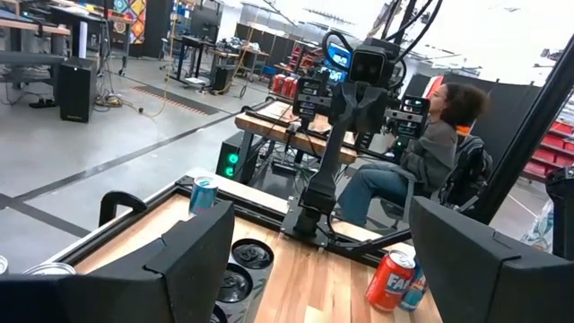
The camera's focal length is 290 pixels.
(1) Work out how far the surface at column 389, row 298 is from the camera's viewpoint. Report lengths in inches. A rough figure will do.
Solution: roughly 23 inches
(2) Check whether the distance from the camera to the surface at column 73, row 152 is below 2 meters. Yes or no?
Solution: no
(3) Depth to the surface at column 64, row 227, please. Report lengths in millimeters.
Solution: roughly 1757 millimeters
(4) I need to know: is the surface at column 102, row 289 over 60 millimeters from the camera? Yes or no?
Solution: no
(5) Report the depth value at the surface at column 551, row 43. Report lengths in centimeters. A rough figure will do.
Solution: roughly 412 centimeters
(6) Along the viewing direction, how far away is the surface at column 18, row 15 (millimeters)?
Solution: roughly 3043 millimeters
